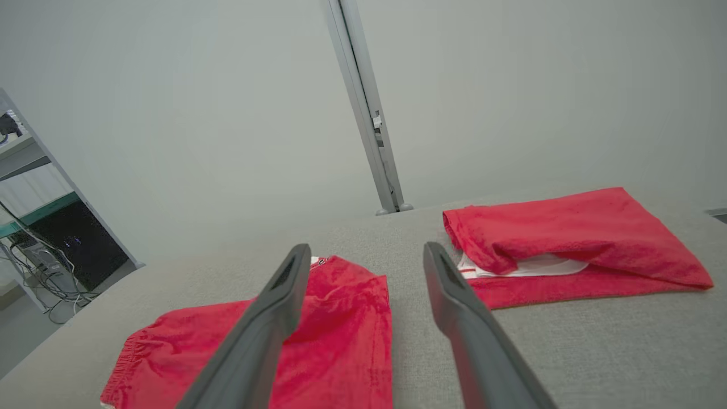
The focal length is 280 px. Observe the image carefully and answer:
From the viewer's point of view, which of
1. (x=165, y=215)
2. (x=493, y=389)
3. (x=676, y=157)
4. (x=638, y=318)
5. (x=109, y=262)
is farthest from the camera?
(x=109, y=262)

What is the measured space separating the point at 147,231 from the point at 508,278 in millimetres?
1170

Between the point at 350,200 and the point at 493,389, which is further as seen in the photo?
the point at 350,200

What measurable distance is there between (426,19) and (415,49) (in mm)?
61

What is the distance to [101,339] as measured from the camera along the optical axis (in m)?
0.415

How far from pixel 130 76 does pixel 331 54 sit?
568 millimetres

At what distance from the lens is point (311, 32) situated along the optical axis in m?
0.663

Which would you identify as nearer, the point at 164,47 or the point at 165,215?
the point at 164,47

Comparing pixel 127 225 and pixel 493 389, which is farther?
pixel 127 225

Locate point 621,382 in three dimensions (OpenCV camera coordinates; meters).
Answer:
(0.170, 0.103, 0.176)

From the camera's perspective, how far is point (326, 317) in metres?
0.273

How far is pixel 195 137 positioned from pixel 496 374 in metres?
0.959

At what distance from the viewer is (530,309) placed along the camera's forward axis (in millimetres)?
245

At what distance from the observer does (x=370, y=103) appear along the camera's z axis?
720mm

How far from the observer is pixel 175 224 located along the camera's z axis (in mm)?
965

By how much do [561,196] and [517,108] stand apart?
37.9 centimetres

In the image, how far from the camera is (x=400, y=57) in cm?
66.0

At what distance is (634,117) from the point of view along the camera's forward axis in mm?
619

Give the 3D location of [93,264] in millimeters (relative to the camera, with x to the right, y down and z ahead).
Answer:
(-1412, 200, 1417)

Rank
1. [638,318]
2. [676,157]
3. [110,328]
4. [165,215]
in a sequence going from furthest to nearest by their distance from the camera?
1. [165,215]
2. [676,157]
3. [110,328]
4. [638,318]

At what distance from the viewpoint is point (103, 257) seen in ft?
4.864

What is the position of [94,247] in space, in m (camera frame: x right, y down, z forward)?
(-1.441, 0.116, 1.454)

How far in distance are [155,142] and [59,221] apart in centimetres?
104.4
